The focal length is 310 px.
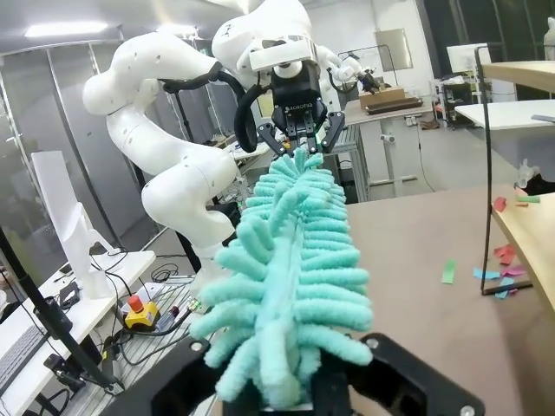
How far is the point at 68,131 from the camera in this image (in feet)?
8.464

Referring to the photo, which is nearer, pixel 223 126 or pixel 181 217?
pixel 181 217

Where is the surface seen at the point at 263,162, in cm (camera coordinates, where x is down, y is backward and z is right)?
(-44.9, -253.8, -12.7)

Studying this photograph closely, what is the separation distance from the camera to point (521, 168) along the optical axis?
1.443 metres

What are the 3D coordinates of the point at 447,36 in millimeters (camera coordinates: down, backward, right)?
(-3752, -5042, 3519)

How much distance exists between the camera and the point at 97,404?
1.869 feet

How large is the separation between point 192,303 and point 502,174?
302.7 centimetres

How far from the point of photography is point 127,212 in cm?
338.0

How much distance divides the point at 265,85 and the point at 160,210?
1.093 feet

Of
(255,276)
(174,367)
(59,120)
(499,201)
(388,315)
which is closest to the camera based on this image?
(174,367)

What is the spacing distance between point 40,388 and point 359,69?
230.5 centimetres

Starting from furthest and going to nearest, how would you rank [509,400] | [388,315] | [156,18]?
[156,18] > [388,315] > [509,400]

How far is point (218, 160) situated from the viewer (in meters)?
0.712

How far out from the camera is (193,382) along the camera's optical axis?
0.089m

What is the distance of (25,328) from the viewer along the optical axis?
2.420 feet

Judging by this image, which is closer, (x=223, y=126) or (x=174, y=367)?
(x=174, y=367)

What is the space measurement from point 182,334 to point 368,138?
132.50 inches

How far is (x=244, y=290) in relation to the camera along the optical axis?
0.099m

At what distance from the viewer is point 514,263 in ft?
1.432

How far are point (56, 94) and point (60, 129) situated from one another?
366mm

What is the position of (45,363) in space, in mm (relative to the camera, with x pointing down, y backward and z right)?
(374, -571, -595)

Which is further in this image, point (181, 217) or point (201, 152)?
point (201, 152)

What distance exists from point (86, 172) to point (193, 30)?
2989mm
